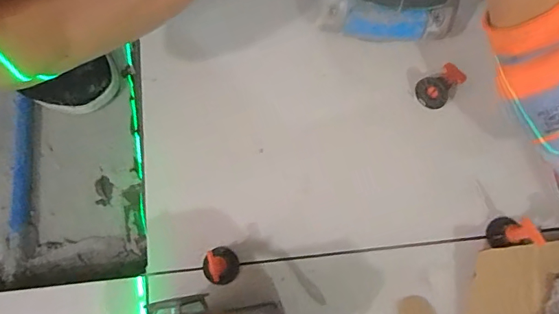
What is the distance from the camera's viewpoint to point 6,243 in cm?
43.6

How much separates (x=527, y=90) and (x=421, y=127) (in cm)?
12.7

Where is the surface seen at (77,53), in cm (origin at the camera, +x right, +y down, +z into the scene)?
(-12.6, -6.4, 27.0)

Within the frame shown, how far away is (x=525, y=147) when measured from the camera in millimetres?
424

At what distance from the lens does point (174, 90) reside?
0.442 meters

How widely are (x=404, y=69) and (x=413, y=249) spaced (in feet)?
0.600

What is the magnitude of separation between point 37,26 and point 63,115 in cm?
24.5

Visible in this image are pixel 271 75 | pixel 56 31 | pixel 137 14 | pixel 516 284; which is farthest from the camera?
pixel 271 75

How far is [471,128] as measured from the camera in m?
0.430

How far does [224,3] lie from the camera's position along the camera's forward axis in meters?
0.453

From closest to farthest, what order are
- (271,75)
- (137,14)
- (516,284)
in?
(137,14)
(516,284)
(271,75)

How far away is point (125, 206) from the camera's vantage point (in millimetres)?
454

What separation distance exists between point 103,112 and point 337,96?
0.830 feet

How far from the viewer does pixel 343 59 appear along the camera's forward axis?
0.456 metres

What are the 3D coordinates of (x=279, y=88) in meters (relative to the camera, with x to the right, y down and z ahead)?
(0.000, -0.070, 0.443)

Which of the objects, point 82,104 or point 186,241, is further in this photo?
point 82,104

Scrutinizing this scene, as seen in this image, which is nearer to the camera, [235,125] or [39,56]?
[39,56]

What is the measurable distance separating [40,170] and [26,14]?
0.877ft

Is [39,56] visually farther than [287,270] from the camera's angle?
No

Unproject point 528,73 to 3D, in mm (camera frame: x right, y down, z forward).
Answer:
(183, -62, 319)

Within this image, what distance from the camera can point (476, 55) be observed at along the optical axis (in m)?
0.443

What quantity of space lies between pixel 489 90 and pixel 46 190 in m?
0.468

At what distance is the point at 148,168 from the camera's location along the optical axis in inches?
16.74
